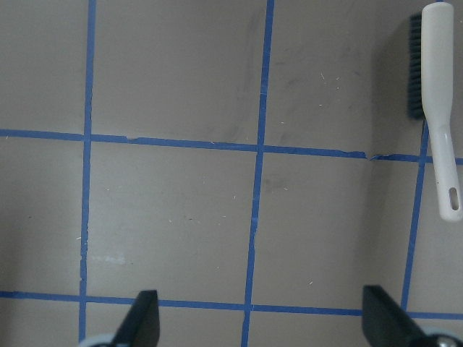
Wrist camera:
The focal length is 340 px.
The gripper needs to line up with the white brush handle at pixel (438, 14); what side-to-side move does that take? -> It's 24.0 cm right.
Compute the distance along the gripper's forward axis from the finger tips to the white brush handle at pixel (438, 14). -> 28.1 cm along the approach axis.
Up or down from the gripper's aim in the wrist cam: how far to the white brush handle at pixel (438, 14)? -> About 22.9 cm up.
